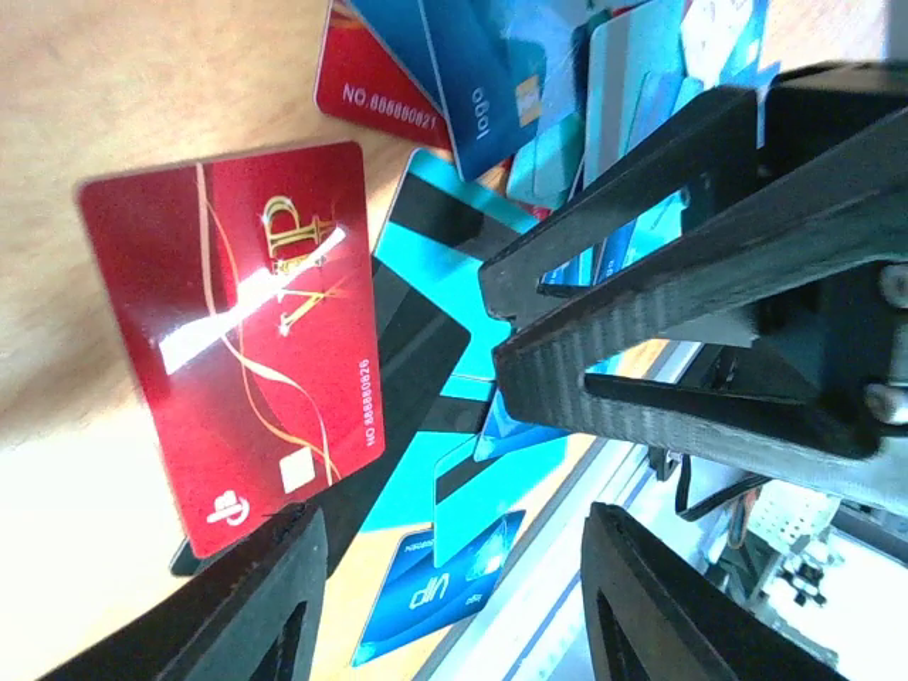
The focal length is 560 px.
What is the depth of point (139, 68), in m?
0.08
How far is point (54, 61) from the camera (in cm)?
7.7
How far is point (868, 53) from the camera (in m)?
0.40
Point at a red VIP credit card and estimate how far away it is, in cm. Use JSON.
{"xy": [234, 263], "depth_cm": 10.6}
